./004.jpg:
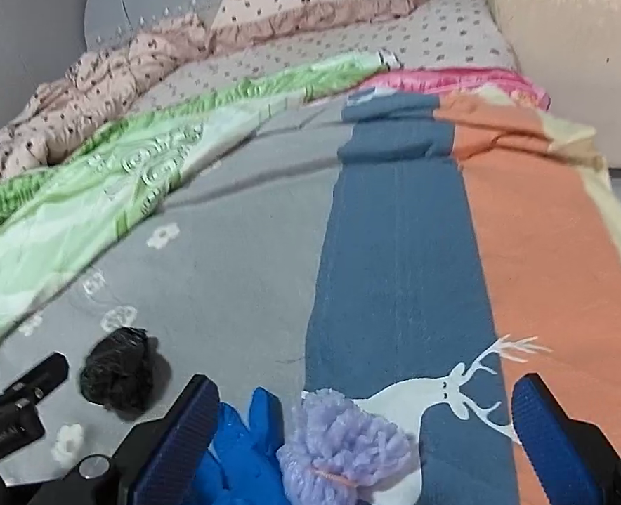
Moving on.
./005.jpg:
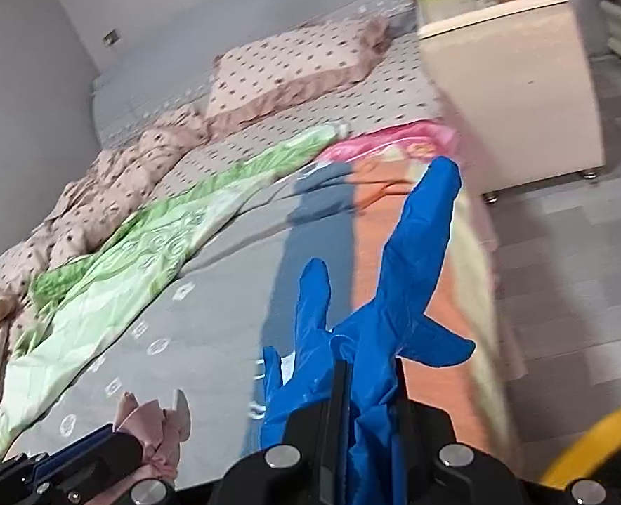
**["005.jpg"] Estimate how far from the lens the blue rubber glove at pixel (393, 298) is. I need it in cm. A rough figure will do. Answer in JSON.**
{"estimate_cm": 13}

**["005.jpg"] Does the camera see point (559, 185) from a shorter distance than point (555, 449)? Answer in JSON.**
{"estimate": false}

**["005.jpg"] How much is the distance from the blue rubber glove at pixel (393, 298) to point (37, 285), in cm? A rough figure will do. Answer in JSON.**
{"estimate_cm": 144}

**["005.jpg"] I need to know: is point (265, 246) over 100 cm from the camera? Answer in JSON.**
{"estimate": false}

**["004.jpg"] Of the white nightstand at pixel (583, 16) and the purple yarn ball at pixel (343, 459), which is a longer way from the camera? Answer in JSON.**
{"estimate": "white nightstand"}

